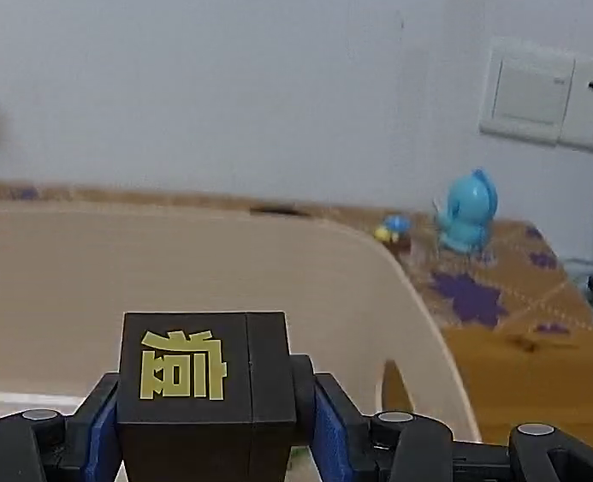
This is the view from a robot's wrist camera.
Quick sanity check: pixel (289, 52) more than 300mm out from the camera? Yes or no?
Yes.
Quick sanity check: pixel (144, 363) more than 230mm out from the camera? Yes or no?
No.
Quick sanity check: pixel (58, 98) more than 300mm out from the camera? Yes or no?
Yes.
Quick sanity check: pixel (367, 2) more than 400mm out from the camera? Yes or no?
Yes.
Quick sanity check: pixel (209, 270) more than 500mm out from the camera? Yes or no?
No.
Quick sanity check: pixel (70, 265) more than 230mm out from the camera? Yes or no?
Yes.
